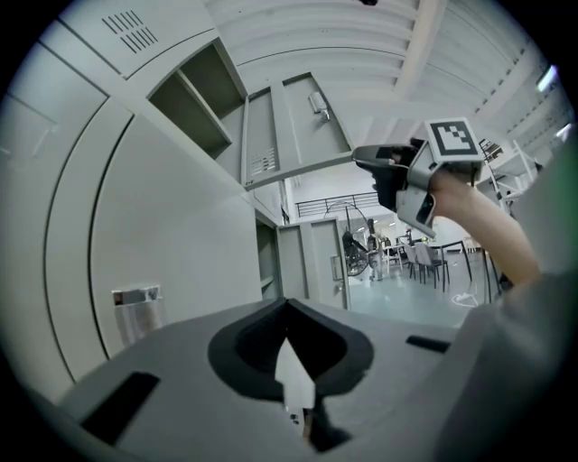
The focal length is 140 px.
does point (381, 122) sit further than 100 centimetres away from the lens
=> yes
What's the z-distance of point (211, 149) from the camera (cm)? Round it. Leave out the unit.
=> 36
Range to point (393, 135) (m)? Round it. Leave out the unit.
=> 3.41
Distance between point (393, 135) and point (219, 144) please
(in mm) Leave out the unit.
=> 5774
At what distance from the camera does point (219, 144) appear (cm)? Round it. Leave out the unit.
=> 35
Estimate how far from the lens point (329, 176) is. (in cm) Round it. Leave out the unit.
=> 567
